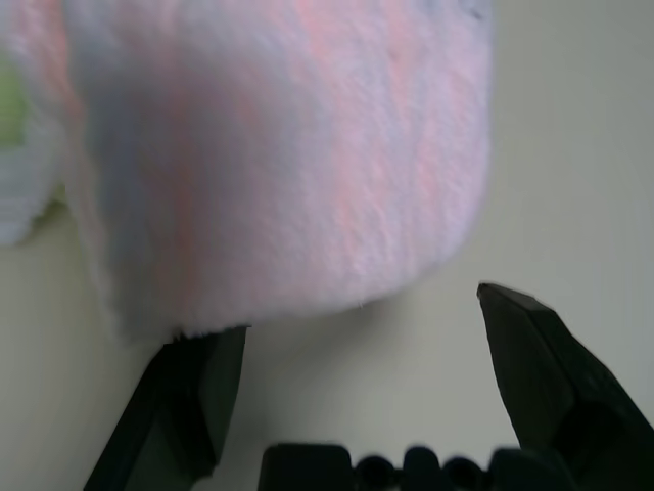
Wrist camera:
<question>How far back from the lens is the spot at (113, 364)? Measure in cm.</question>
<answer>The spot at (113, 364) sits 13.8 cm from the camera.</answer>
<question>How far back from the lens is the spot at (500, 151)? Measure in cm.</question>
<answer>The spot at (500, 151) sits 21.1 cm from the camera.</answer>
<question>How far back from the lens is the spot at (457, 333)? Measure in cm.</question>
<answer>The spot at (457, 333) sits 18.6 cm from the camera.</answer>
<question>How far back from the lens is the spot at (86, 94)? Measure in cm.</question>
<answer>The spot at (86, 94) sits 7.6 cm from the camera.</answer>
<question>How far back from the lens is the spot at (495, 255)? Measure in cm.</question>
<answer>The spot at (495, 255) sits 20.1 cm from the camera.</answer>
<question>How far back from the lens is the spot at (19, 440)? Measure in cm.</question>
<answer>The spot at (19, 440) sits 12.5 cm from the camera.</answer>
